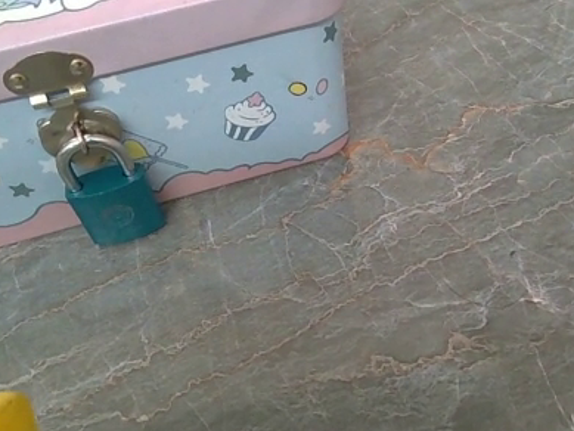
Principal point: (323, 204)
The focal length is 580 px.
Question: Could you estimate the x, y, z coordinates of the padlock relative to the camera? I'd like them in millimetres, and the axes are x right, y down, z forward.
Answer: (-66, 0, 183)

